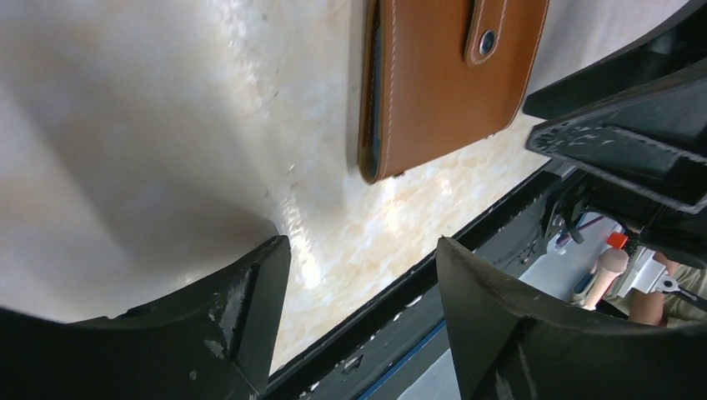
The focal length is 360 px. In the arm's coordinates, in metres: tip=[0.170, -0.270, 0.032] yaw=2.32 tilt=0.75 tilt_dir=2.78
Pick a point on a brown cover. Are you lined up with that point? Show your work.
Brown cover: at (453, 89)
Spot straight below the gripper: (326, 221)
Error right in the image ≈ 0.055 m
Error up in the image ≈ 0.054 m
Image right, in the arm's axes = (cos(yaw), sin(yaw)) = (cos(2.32), sin(2.32)) = (-0.681, 0.732)
Image up, in the arm's axes = (-sin(yaw), cos(yaw)) = (-0.732, -0.681)
Move = error right * image right + error up * image up = 0.055 * (-0.681, 0.732) + 0.054 * (-0.732, -0.681) = (-0.077, 0.003) m
Target = tip + move = (0.170, -0.270) + (-0.077, 0.003) = (0.093, -0.267) m
Distance to move = sqrt((-0.077)^2 + 0.003^2) = 0.077 m
Lined up (within 0.02 m)? 0.077 >= 0.02, so no
